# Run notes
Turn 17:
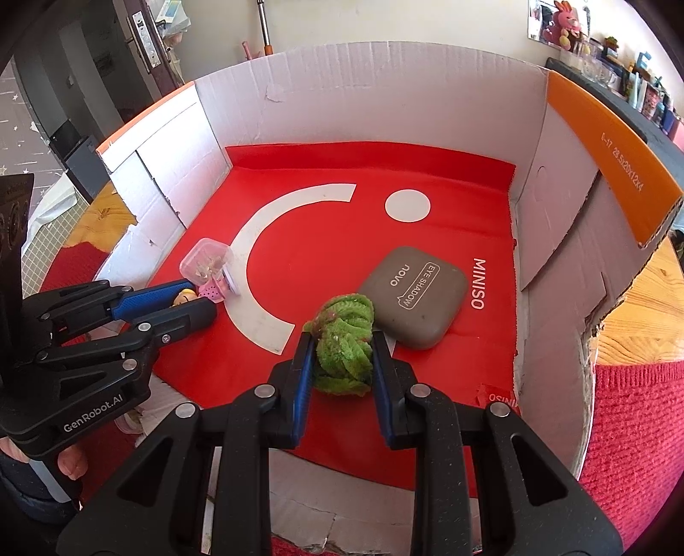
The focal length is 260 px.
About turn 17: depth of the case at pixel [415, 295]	120 mm
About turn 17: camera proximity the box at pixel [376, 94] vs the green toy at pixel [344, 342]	The green toy
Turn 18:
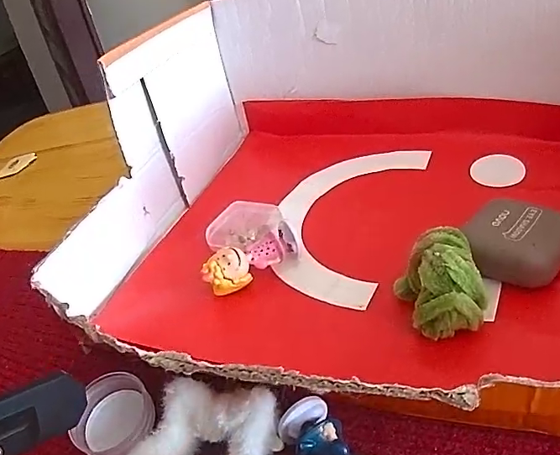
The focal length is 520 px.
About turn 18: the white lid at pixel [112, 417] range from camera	211 mm
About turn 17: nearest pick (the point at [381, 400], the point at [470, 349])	The point at [381, 400]
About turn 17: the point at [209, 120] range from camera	198 mm
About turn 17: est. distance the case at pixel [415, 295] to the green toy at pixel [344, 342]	41 mm
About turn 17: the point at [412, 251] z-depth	136 mm
